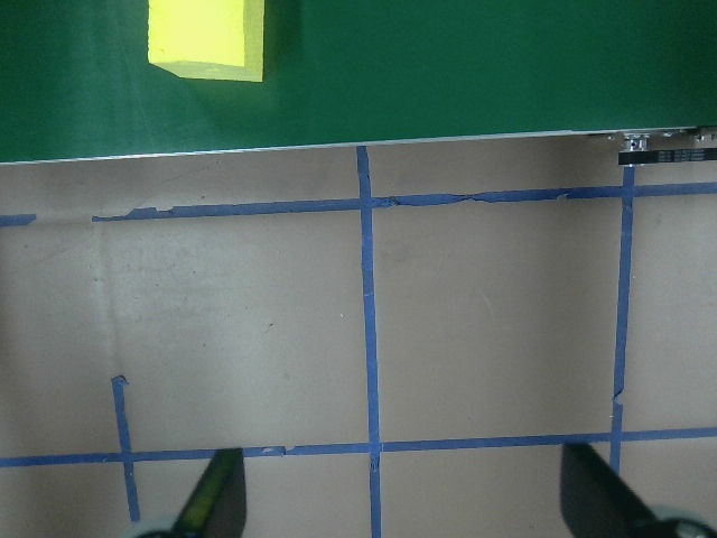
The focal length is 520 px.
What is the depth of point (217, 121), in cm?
38.5
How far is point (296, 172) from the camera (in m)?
0.470
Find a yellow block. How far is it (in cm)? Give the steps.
Location: (206, 40)
Edge pixels: (148, 41), (263, 41)
Apparent size = 263 - 148 = 115 px
Physical size ≈ 7.6 cm
Depth = focal length · physical size / apparent size = 520 · 7.6 / 115 = 34.4 cm
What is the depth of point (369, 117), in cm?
38.5
